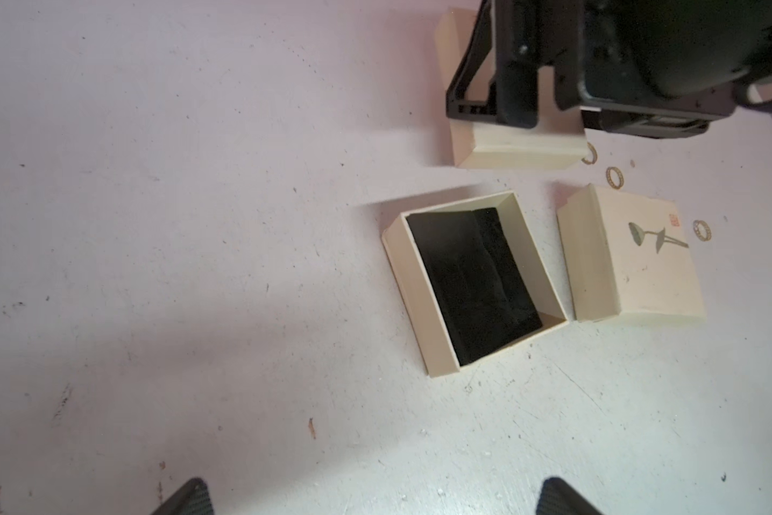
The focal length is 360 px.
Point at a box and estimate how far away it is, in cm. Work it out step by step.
Pixel: (474, 282)
Endpoints: (438, 205), (500, 351)
Size in pixels = sqrt((500 - 438)^2 + (351 - 205)^2) = 159 px
Physical size ≈ 8.9 cm
Depth = focal length * physical size / size in pixels = 360 * 8.9 / 159 = 20.2 cm
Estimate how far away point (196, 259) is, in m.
0.183
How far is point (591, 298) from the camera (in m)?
0.247
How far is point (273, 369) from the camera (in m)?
0.182
